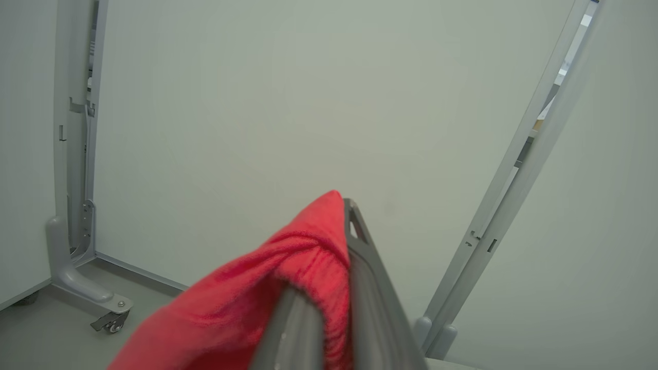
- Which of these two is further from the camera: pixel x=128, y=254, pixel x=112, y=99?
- Pixel x=128, y=254.
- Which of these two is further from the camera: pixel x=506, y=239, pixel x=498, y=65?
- Pixel x=506, y=239.
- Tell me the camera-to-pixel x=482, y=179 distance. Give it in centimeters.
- Approx. 55.6 centimetres.
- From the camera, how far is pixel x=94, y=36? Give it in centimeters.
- Approx. 54.2 centimetres.
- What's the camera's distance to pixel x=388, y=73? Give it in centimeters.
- Approx. 51.4 centimetres.
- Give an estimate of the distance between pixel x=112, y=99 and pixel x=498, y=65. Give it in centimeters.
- Approx. 87.6 centimetres.
